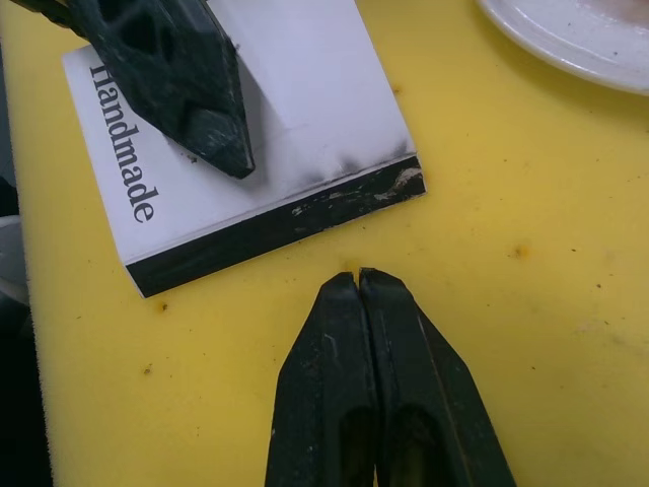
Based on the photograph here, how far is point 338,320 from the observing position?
0.246 feet

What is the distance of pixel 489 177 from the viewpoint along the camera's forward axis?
0.111 m

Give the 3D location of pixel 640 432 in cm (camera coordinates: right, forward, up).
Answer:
(6.8, 8.4, -4.1)

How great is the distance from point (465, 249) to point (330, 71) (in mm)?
62

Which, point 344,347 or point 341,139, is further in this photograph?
point 341,139

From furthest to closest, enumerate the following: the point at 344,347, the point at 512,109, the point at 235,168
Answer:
the point at 512,109, the point at 235,168, the point at 344,347

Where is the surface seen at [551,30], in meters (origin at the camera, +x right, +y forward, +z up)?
(0.065, 0.112, 0.061)

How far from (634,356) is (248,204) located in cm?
9.9

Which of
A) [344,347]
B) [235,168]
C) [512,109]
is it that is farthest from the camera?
[512,109]

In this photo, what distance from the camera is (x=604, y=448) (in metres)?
0.084

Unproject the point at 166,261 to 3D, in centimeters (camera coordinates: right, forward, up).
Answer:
(-4.2, 10.6, -0.5)

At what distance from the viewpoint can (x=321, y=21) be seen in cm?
11.6

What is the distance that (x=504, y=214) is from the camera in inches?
4.18

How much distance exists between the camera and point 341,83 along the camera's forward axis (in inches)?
4.40

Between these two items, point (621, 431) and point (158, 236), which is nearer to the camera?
point (621, 431)

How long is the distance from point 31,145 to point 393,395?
5.87 inches

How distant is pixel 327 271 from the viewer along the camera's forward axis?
0.348 ft

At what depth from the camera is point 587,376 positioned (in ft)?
0.292

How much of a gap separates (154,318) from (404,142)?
0.083 metres

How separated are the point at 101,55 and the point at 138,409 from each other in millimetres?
88

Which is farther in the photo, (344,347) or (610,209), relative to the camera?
(610,209)

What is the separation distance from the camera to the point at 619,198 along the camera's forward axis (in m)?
0.104

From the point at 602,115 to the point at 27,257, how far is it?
177 mm
